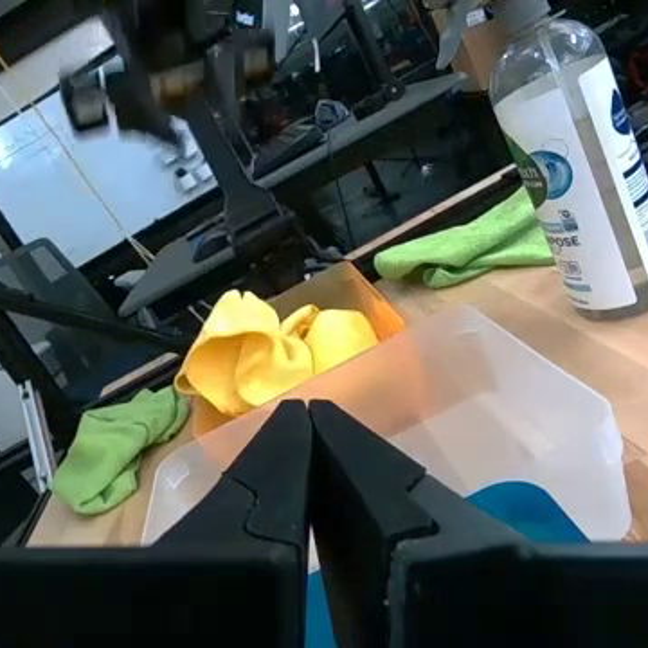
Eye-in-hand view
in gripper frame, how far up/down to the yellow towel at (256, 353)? down: 14.8 centimeters
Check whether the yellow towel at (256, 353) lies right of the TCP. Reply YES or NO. NO
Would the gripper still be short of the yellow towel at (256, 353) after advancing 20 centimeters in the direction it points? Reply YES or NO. YES
